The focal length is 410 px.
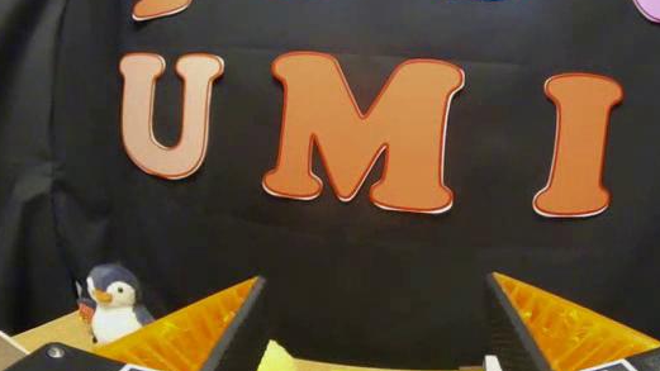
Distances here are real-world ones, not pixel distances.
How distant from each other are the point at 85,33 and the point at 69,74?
14.0cm

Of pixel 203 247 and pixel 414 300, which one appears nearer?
pixel 414 300

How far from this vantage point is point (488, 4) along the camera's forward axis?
666mm

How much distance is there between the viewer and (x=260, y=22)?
0.806 meters

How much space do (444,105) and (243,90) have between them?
41.0 cm

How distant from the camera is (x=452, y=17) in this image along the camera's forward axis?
69.0cm

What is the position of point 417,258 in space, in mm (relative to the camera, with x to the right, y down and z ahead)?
(161, 165, 774)

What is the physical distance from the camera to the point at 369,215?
2.589 ft

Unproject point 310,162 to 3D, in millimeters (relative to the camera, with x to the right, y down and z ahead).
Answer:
(-37, -50, 808)

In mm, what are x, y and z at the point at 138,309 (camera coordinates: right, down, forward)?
(-359, 280, 695)

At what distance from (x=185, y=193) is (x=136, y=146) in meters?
0.197

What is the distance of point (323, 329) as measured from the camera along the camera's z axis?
2.770 feet

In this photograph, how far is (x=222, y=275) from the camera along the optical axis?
2.982 ft

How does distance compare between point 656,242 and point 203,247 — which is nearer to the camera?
point 656,242

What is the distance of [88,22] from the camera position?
38.13 inches

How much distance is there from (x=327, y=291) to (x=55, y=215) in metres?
0.824

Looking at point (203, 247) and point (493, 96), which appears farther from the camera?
point (203, 247)

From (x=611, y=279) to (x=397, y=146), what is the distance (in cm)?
53.9

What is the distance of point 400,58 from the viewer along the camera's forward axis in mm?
730

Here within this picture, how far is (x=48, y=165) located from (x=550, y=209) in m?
1.271

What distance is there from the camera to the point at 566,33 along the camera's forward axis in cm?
63.3
